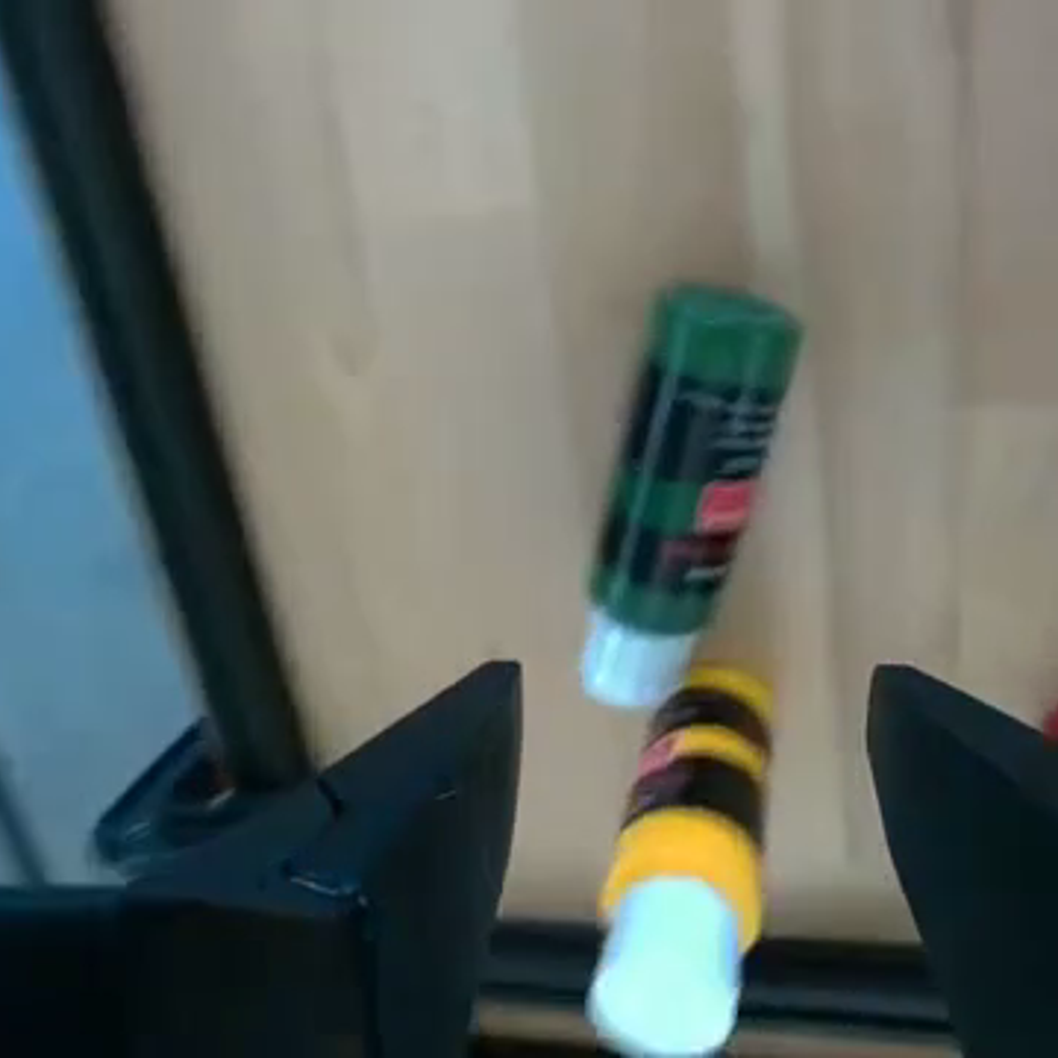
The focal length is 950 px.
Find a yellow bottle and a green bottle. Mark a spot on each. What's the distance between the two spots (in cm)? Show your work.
Yellow bottle: at (686, 871), depth ≈ 19.2 cm
Green bottle: at (724, 336), depth ≈ 19.6 cm
Difference in the image plane ≈ 10.9 cm
Depth difference = 19.6 − 19.2 = 0.4 cm
Total distance = √(difference in the image plane² + depth difference²) = √(10.9² + 0.4²) = 10.9 cm
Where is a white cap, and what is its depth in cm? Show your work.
Location: (665, 988)
Edges: (601, 966), (739, 966)
Span in the image = 739 − 601 = 138 px
Actual span ≈ 2.7 cm
Distance = focal length × actual span ÷ span in the image = 950 × 2.7 ÷ 138 = 18.6 cm
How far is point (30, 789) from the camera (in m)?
1.586
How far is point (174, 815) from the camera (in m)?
0.291
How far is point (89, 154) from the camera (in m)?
0.225
